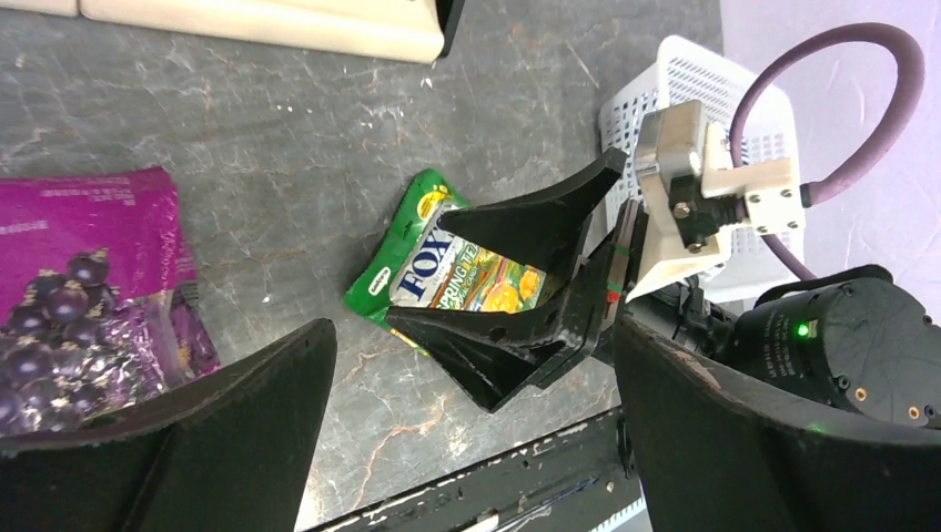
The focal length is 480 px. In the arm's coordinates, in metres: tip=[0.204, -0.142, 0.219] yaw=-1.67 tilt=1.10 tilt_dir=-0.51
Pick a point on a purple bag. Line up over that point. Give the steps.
Purple bag: pixel (102, 337)
Spot straight below the gripper: (275, 317)
Error right in the picture ≈ -0.091 m
Error up in the picture ≈ -0.006 m
Picture right, in the arm's axes = (cos(yaw), sin(yaw)) = (cos(-1.67), sin(-1.67)) = (-0.099, -0.995)
Picture up, in the arm's axes = (-sin(yaw), cos(yaw)) = (0.995, -0.099)
Move = error right · picture right + error up · picture up = -0.091 · (-0.099, -0.995) + (-0.006) · (0.995, -0.099) = (0.003, 0.091) m
New position = tip + move = (0.204, -0.142) + (0.003, 0.091) = (0.207, -0.051) m
Length of the move = √(0.003² + 0.091²) = 0.091 m
Lined up before the move (within 0.02 m)? 0.091 ≥ 0.02, so no
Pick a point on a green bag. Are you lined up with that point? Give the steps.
Green bag: pixel (433, 270)
Spot straight below the gripper: (275, 317)
Error right in the picture ≈ 0.110 m
Error up in the picture ≈ 0.033 m
Picture right, in the arm's axes = (cos(yaw), sin(yaw)) = (cos(-1.67), sin(-1.67)) = (-0.099, -0.995)
Picture up, in the arm's axes = (-sin(yaw), cos(yaw)) = (0.995, -0.099)
Move = error right · picture right + error up · picture up = 0.110 · (-0.099, -0.995) + 0.033 · (0.995, -0.099) = (0.022, -0.113) m
New position = tip + move = (0.204, -0.142) + (0.022, -0.113) = (0.226, -0.255) m
Length of the move = √(0.022² + (-0.113)²) = 0.115 m
Lined up (within 0.02 m)? 0.115 ≥ 0.02, so no
